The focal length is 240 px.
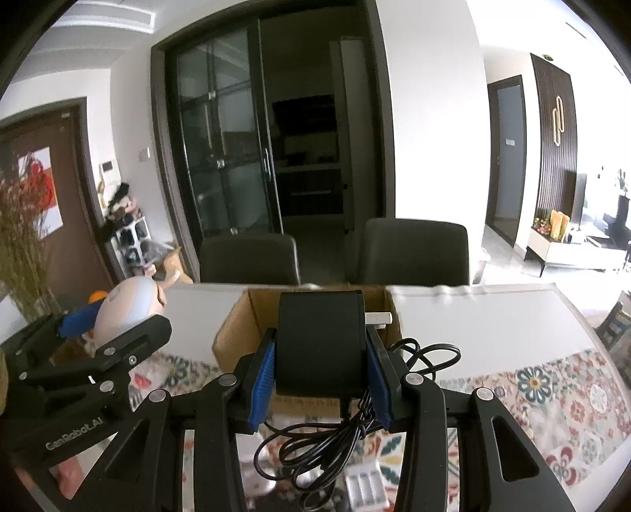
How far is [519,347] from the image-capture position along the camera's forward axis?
37.0 centimetres

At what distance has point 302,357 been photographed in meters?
0.102

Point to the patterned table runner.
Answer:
(552, 389)

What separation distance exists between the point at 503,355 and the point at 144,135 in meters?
2.234

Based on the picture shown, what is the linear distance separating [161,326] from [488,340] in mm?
552

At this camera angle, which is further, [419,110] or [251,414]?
[419,110]

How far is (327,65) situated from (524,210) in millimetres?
3009

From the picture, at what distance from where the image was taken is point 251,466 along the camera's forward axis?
24.6cm

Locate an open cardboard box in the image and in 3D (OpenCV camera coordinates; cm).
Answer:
(245,335), at (-12.2, 10.6, 37.8)

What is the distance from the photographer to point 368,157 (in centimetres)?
139.8

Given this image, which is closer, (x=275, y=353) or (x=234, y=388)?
(x=234, y=388)

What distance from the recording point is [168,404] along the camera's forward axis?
0.199 ft

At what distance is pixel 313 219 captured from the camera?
10.978ft

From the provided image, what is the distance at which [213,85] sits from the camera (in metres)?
1.151

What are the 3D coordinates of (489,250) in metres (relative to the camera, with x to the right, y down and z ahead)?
(1.931, -0.238, 2.265)

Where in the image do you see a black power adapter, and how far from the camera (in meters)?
(320, 347), 0.104 meters

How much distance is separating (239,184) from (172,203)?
54.4 centimetres

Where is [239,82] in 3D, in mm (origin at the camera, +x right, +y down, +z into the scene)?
(-504, -1201, 1134)

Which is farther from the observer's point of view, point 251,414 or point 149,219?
point 149,219

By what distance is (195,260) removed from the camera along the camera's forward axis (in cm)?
181.4
